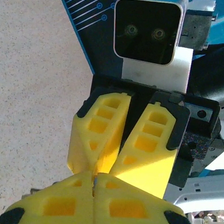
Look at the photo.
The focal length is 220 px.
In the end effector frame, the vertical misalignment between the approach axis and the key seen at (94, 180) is 1 centimeter up.
